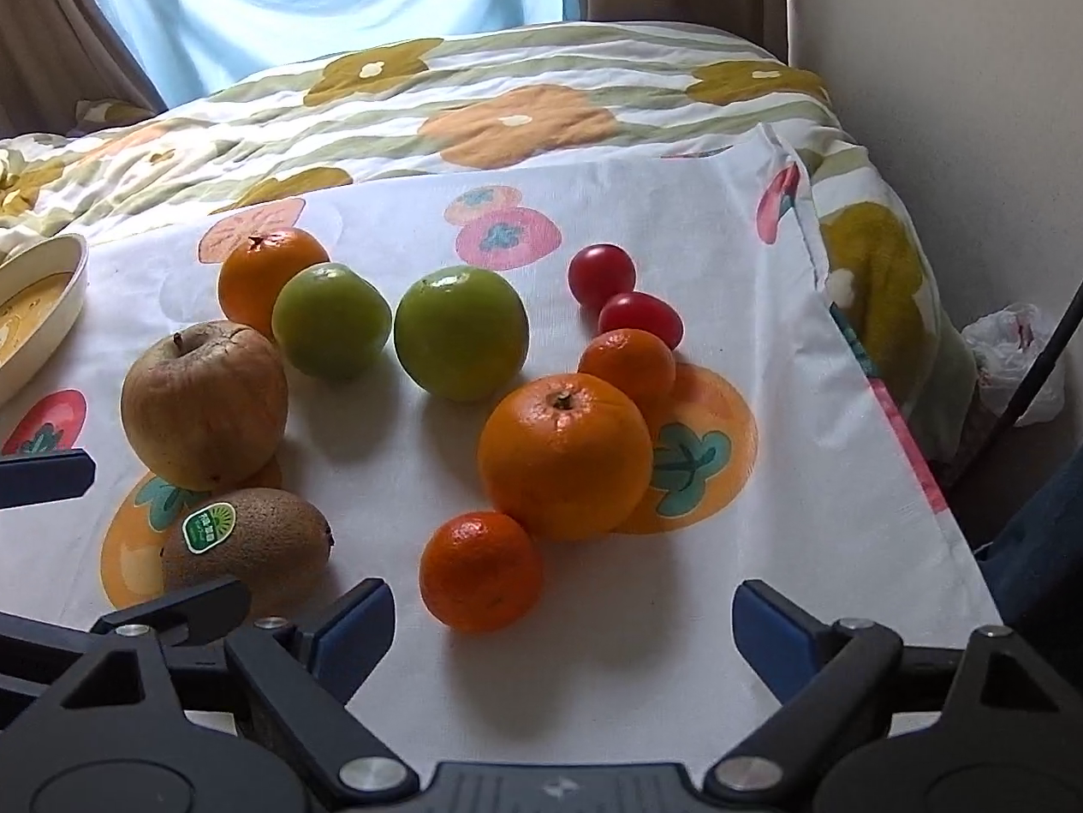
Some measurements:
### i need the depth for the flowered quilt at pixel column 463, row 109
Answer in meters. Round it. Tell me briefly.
Roughly 0.88 meters.

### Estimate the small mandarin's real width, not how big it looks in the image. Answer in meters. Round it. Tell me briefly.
About 0.04 meters, judging by the image.

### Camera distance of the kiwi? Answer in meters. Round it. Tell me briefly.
0.19 meters from the camera.

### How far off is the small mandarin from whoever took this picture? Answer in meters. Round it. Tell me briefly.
About 0.18 meters from the camera.

